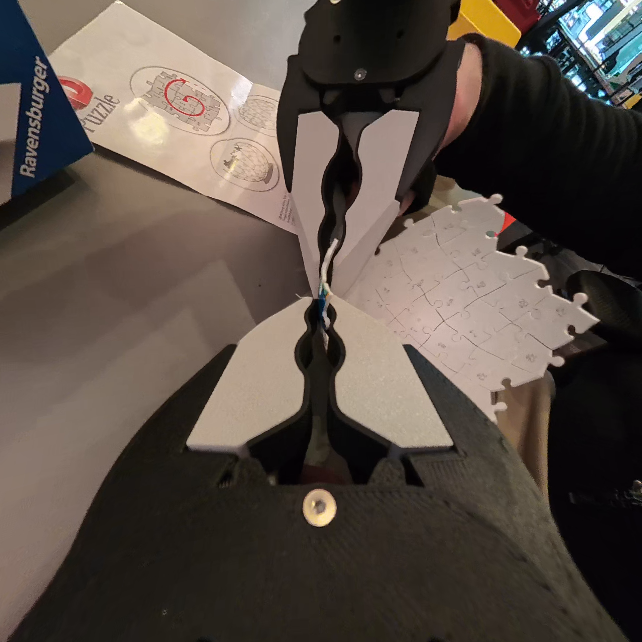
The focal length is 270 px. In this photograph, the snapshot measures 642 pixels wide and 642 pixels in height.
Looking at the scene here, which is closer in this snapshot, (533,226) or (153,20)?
(153,20)

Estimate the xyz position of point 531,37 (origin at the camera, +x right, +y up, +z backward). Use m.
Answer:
(1.255, 1.695, -1.609)

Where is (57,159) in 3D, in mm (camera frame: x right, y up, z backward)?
(-124, 76, -127)

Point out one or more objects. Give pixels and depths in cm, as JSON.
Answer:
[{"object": "blue box", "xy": [30, 114], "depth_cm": 11.2}, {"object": "curved puzzle shell", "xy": [479, 302], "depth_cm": 16.7}, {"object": "black sleeve", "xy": [555, 146], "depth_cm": 22.2}, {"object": "instruction sheet", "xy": [166, 114], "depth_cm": 18.6}]

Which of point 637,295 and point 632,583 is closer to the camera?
point 632,583

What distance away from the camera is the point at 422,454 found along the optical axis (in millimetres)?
62

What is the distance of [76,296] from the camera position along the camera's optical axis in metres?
0.126

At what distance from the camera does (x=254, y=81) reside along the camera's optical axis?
0.802ft

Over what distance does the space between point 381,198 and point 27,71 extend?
15.2 cm

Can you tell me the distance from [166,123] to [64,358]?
0.165 m

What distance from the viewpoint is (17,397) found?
10.5cm

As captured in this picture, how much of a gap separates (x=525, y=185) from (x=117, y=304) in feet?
1.084

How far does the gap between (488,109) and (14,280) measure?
0.304 metres

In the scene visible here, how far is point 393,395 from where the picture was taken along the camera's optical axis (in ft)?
0.248

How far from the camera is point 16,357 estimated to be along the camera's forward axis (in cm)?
10.9

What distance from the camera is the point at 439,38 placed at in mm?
120

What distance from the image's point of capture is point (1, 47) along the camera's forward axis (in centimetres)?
9.7

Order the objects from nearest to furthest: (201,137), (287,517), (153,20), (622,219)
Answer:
(287,517) < (201,137) < (153,20) < (622,219)
